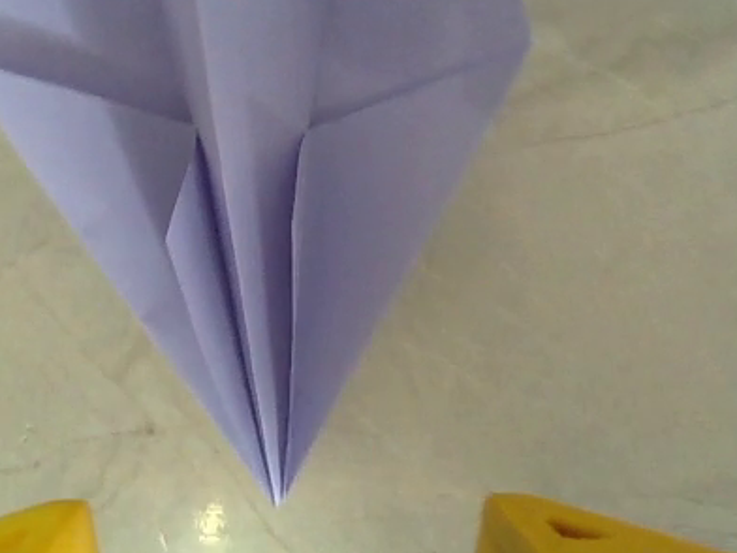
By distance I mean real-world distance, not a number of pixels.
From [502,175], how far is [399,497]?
0.288 feet

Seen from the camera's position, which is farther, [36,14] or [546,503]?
[36,14]

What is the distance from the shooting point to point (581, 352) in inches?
7.38

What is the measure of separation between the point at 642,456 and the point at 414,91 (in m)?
0.107

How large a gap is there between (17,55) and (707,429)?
0.190 meters

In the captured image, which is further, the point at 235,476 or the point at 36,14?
the point at 235,476

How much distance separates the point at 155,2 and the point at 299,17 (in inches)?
1.35

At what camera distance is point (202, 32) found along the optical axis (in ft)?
0.539

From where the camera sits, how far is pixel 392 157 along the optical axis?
16.8 centimetres

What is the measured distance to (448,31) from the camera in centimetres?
16.6

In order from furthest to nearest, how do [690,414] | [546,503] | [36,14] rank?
[690,414] → [36,14] → [546,503]

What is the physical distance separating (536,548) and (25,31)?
6.15 inches

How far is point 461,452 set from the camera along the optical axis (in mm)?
195

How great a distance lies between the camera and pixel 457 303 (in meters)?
0.185

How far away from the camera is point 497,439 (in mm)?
194

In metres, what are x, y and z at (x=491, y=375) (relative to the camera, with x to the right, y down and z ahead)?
(0.030, 0.024, 0.189)

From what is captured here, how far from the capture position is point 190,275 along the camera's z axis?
170 millimetres

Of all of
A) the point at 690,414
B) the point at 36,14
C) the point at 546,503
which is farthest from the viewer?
the point at 690,414

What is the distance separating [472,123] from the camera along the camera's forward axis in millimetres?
171

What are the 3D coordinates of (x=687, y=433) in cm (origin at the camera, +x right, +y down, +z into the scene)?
(7.7, 3.8, 19.3)

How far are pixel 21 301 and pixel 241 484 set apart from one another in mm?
77

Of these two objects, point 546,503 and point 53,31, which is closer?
point 546,503

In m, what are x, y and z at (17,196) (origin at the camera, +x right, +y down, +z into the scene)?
(-0.089, -0.020, 0.179)
